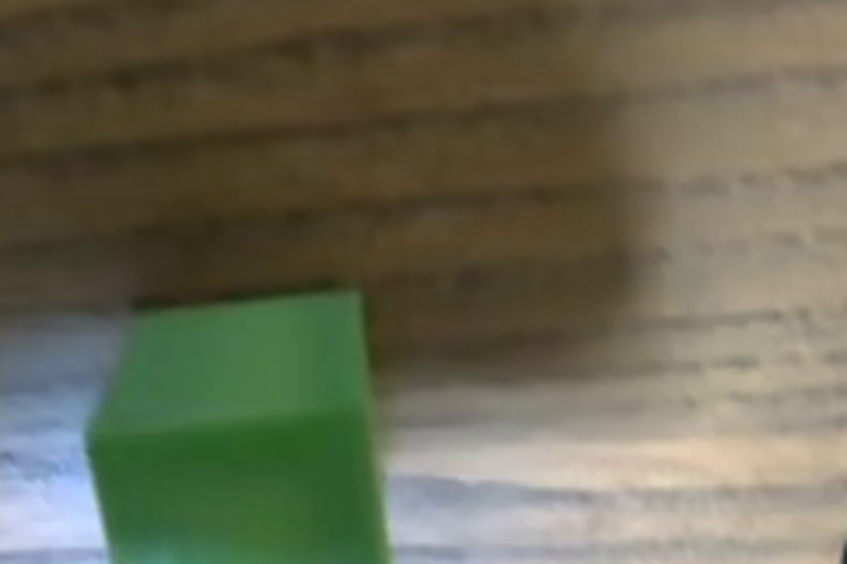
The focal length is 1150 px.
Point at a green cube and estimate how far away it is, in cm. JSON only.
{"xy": [243, 478], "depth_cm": 10.4}
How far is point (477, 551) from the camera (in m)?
0.139
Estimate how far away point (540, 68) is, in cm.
12.5
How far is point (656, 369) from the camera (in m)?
0.134
